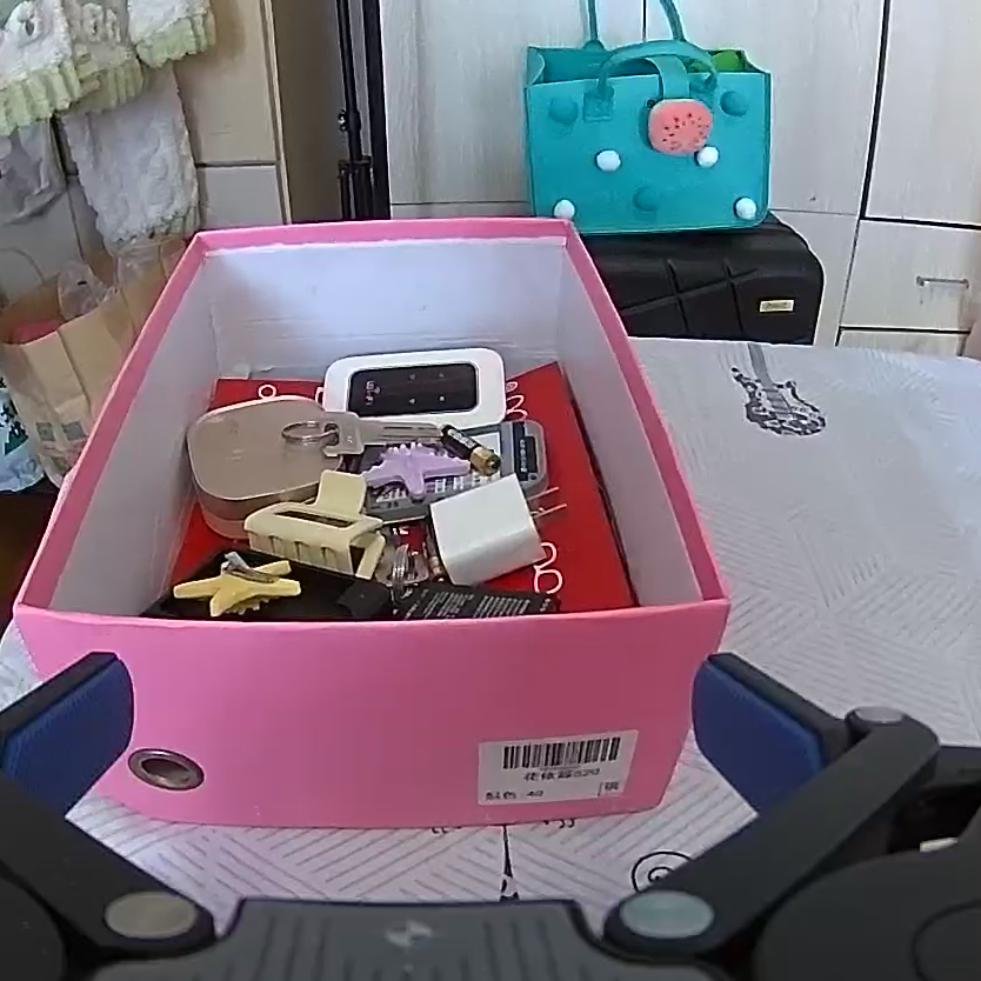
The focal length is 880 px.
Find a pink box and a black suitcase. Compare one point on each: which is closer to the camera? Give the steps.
Pink box: at (369, 726), depth ≈ 26.1 cm
Black suitcase: at (709, 285), depth ≈ 101.6 cm
Compare the depths: 26.1 < 101.6
Closer to the camera: pink box
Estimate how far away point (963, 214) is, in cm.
116.2
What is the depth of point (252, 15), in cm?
116.3
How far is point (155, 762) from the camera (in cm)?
28.0
